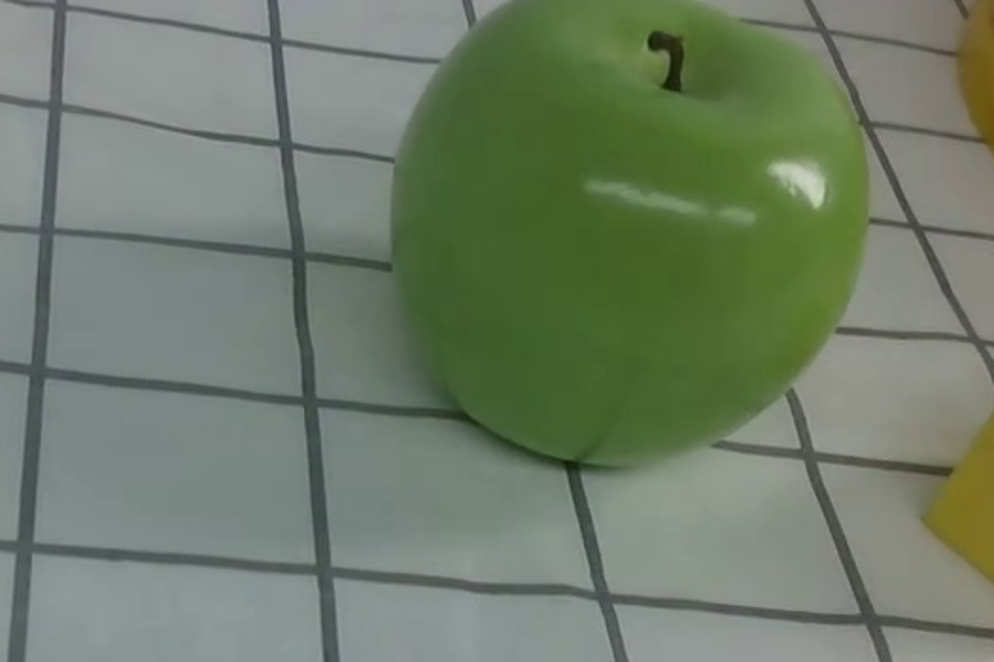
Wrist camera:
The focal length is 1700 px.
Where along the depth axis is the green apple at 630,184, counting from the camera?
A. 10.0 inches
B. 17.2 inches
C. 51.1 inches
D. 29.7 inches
A
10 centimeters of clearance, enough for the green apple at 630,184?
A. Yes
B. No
A
